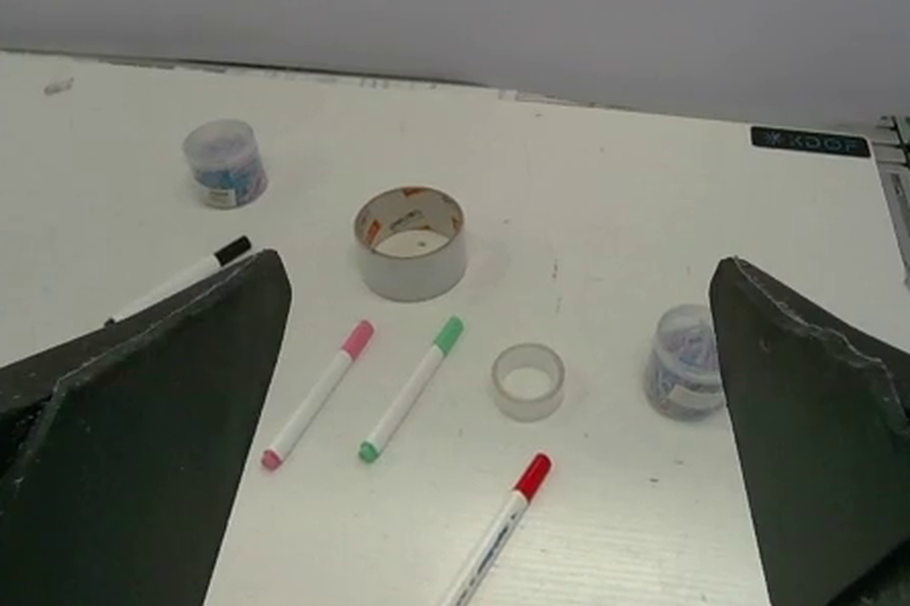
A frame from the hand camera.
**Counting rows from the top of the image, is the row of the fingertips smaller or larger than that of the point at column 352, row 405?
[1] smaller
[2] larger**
1

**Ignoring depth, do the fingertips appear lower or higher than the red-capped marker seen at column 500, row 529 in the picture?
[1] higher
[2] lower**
1

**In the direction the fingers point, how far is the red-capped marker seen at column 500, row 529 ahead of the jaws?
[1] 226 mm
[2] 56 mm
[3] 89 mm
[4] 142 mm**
2

